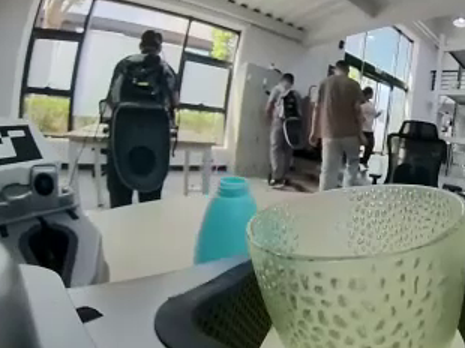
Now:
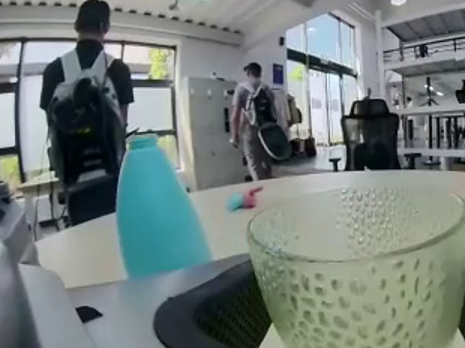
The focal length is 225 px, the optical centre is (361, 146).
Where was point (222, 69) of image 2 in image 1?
[281, 62]
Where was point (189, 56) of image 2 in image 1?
[252, 43]
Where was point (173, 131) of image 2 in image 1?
[223, 110]
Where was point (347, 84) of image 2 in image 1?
[396, 97]
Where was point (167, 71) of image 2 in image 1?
[228, 52]
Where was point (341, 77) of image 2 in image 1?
[391, 88]
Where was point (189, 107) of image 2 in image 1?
[243, 91]
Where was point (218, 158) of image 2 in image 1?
[260, 144]
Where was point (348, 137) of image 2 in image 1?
[392, 155]
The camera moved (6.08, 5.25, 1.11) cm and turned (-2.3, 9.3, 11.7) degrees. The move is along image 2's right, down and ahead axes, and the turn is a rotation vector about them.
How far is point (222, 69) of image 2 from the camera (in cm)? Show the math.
Match in image 1: (281, 62)
Lens distortion: too large to triangulate
Depth by eye ≈ 378.8 cm
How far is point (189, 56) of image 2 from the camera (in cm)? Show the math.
Match in image 1: (252, 43)
Lens distortion: too large to triangulate
Depth by eye ≈ 324.3 cm
